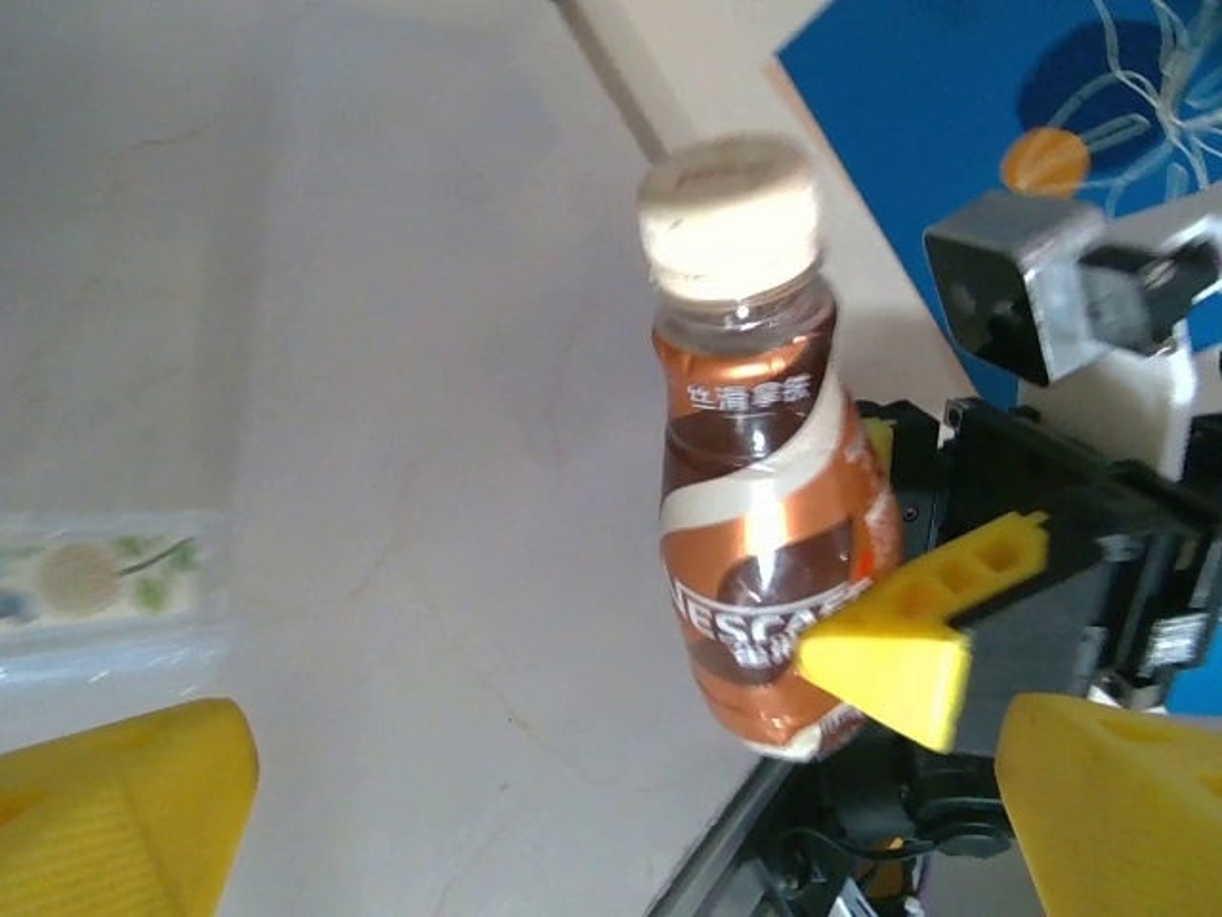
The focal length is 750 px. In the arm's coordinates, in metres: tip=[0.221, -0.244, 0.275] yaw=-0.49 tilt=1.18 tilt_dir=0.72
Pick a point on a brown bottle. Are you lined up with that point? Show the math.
Brown bottle: at (778, 501)
Spot straight below the gripper: (143, 879)
Offset right in the picture ≈ 0.049 m
Offset up in the picture ≈ 0.055 m
Picture right, in the arm's axes = (cos(yaw), sin(yaw)) = (cos(-0.49), sin(-0.49)) = (0.882, -0.471)
Picture up, in the arm's axes = (-sin(yaw), cos(yaw)) = (0.471, 0.882)
Move = offset right × picture right + offset up × picture up = 0.049 × (0.882, -0.471) + 0.055 × (0.471, 0.882) = (0.069, 0.025) m
New position = tip + move = (0.221, -0.244) + (0.069, 0.025) = (0.290, -0.219) m
Distance to move = √(0.069² + 0.025²) = 0.073 m
Lined up (within 0.02 m)? 0.073 ≥ 0.02, so no
